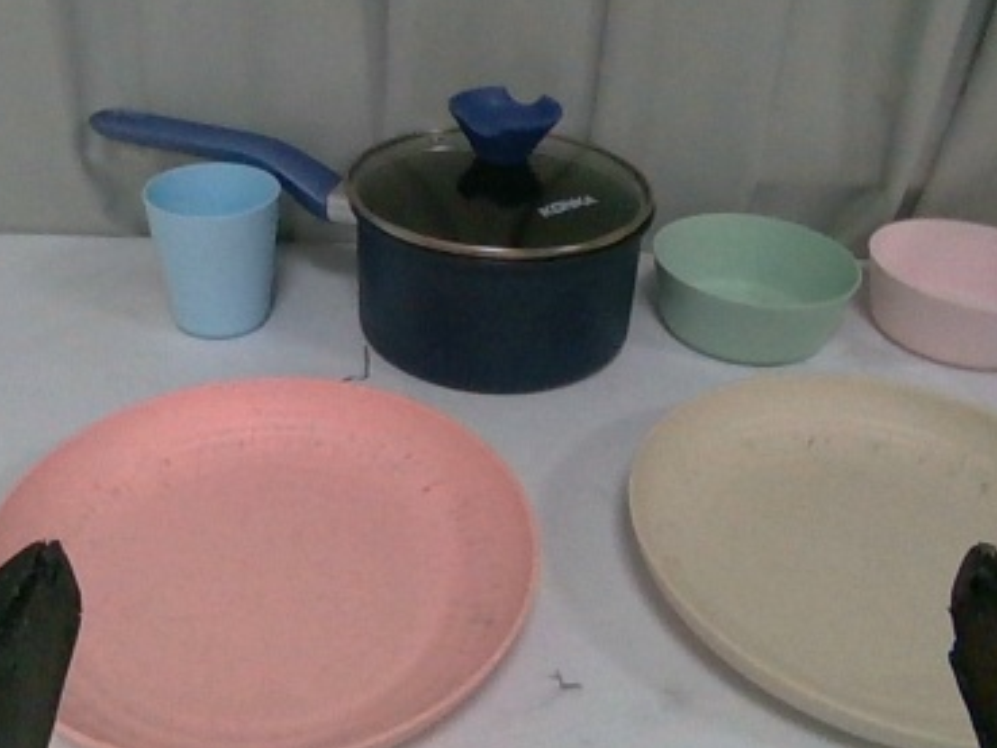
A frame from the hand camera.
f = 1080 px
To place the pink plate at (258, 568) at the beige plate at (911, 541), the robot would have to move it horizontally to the right in the image.
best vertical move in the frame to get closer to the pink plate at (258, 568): down
